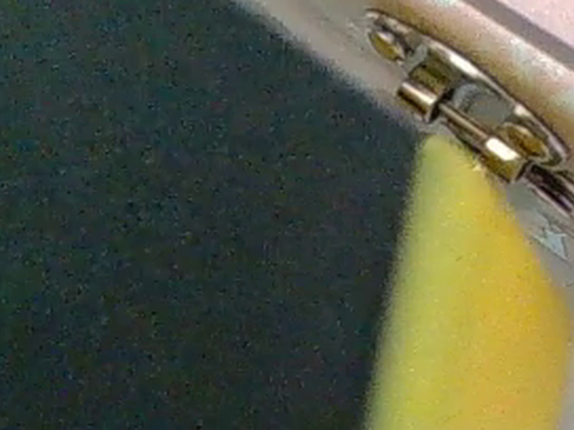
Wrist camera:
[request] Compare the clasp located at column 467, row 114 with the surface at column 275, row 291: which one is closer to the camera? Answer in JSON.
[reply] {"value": "surface at column 275, row 291"}
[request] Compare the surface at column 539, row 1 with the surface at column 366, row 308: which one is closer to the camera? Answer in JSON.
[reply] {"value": "surface at column 366, row 308"}
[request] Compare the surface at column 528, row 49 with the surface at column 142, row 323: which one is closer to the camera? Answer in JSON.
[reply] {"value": "surface at column 142, row 323"}
